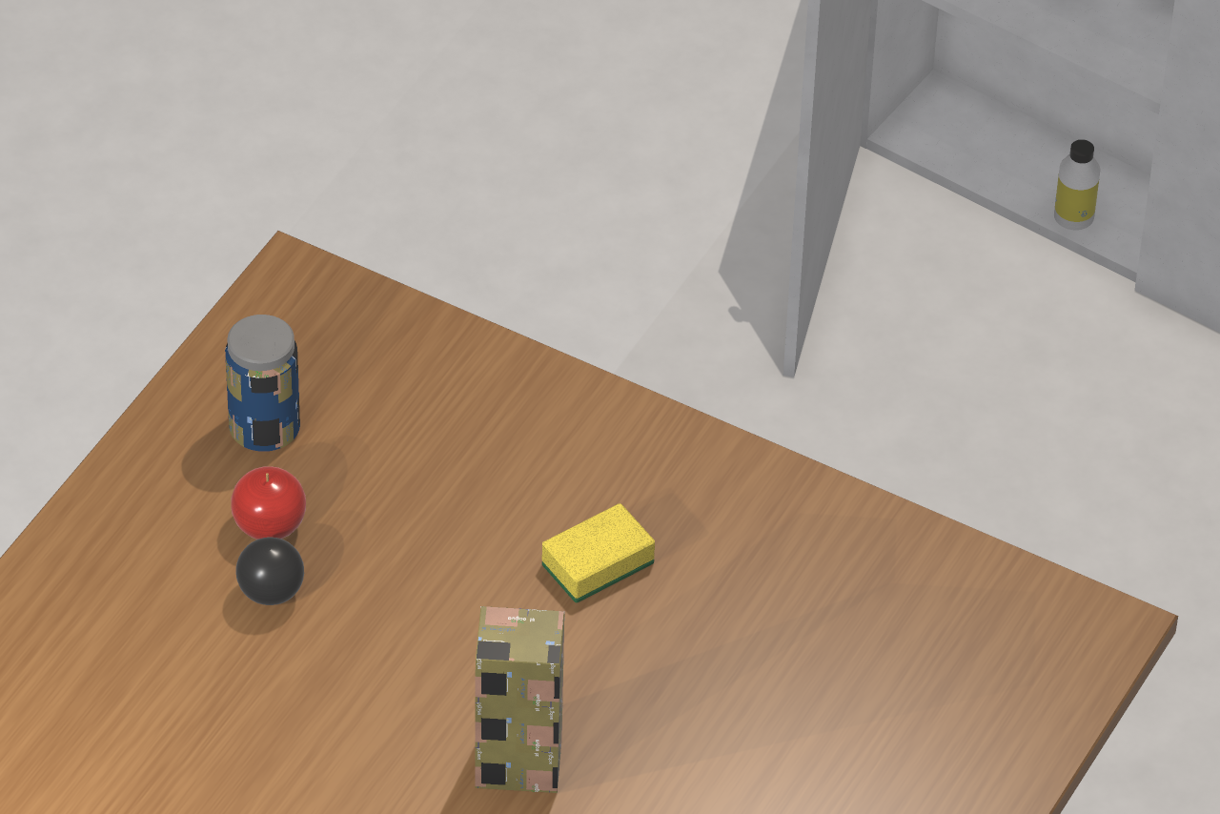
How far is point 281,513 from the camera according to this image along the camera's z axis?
5113 mm

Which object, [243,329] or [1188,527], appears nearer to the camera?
[243,329]

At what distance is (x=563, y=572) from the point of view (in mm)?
5104

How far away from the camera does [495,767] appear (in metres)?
4.931

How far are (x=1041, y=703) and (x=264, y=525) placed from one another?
30.63 inches

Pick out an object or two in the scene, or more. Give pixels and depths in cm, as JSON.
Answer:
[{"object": "sponge", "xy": [598, 553], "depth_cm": 511.1}, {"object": "ball", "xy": [270, 571], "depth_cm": 505.5}]

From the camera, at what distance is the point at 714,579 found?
513.7cm

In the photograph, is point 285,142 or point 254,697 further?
point 285,142

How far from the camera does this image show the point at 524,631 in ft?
15.867

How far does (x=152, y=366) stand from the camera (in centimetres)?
650.5

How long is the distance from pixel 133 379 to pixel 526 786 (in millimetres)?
1670

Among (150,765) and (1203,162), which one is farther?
(1203,162)

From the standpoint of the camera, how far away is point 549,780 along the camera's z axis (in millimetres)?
4940

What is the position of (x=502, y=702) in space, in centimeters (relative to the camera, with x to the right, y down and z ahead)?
(-10.0, 27.5, 485.7)

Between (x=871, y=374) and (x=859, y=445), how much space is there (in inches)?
4.78

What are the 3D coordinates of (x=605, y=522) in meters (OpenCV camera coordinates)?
(-0.004, 0.114, 5.138)

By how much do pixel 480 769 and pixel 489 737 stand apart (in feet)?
0.166

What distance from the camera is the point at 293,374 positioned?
5.173 meters
